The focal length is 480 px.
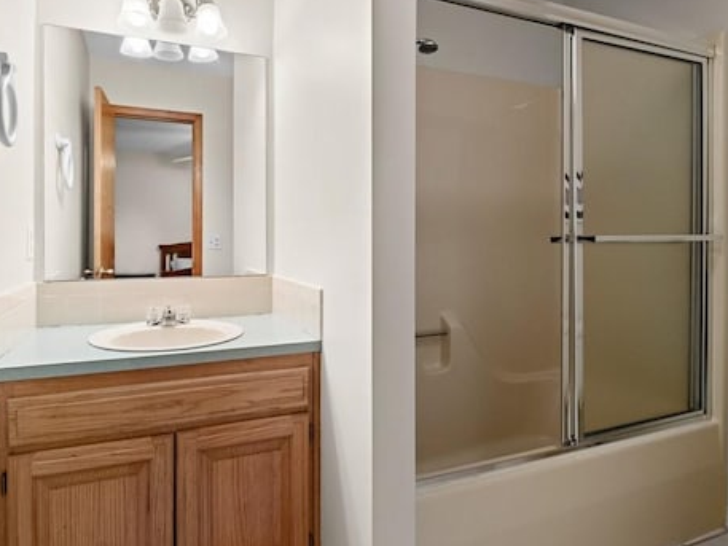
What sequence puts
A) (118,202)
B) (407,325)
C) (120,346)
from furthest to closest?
(118,202) > (120,346) > (407,325)

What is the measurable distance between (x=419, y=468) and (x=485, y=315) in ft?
2.54

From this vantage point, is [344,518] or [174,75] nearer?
[344,518]

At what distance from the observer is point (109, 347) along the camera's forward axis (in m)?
1.39

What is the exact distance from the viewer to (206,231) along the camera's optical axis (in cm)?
198

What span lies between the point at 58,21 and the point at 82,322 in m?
1.15

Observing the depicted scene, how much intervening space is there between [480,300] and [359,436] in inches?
43.1

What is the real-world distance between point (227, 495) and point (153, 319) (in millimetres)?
691

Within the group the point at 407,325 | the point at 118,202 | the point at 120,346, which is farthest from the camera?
the point at 118,202

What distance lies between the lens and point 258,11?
2.00 metres

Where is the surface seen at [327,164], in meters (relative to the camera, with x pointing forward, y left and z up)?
(1.48, 0.12, 0.34)

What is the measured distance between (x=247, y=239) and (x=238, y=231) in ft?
0.18

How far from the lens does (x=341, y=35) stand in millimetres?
1357

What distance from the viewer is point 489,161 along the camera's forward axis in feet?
7.04

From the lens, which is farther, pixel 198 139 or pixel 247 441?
pixel 198 139

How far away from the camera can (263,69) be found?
201 cm

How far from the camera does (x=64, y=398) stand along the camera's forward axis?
1243mm

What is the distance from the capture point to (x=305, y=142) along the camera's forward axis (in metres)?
1.67

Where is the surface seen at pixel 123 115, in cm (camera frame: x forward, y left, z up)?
(183, 98, 64)

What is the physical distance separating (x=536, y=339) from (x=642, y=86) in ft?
3.86

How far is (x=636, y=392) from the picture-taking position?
7.30 ft

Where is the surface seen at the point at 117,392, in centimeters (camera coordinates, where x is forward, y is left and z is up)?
(130, 69, -33)

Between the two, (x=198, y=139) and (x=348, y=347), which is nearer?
(x=348, y=347)
